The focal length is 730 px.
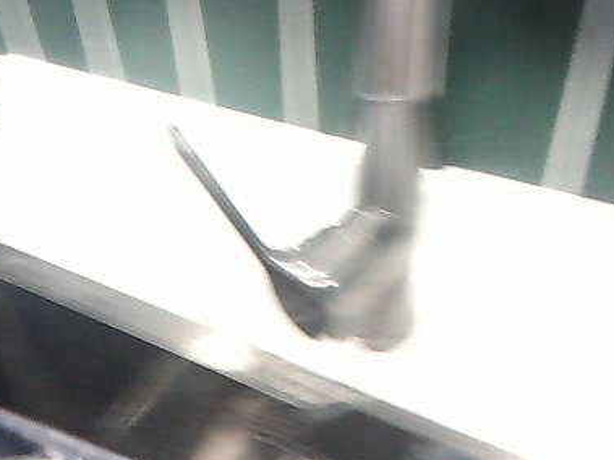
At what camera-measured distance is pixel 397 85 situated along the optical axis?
0.29 meters

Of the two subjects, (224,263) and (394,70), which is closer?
(394,70)

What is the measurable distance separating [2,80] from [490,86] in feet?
1.24

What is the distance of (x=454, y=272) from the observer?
0.43 meters

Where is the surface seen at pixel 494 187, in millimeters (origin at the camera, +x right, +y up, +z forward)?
(100, 23, 397)

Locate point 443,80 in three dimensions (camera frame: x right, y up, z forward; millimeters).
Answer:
(69, 76, 381)

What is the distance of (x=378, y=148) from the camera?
1.022 ft

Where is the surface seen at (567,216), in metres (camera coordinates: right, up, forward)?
(0.132, 0.007, 0.378)

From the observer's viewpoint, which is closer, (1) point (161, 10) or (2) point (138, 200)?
(1) point (161, 10)

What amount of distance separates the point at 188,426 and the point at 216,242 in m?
0.14

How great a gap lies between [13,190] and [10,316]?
4.81 inches

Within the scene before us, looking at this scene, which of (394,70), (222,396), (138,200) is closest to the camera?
(394,70)

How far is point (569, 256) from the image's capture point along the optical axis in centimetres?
38.4

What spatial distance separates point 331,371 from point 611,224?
0.16 m

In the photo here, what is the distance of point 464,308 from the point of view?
1.323 ft

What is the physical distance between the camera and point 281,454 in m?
0.33

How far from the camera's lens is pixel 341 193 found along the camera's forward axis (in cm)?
44.4

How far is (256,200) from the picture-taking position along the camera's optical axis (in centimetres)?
48.6

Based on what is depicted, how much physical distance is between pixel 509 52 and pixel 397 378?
0.543 feet

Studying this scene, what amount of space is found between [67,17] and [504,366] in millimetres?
359

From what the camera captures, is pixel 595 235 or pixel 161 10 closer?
pixel 595 235

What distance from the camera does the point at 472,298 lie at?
409 millimetres

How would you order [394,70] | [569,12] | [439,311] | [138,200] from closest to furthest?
1. [394,70]
2. [569,12]
3. [439,311]
4. [138,200]
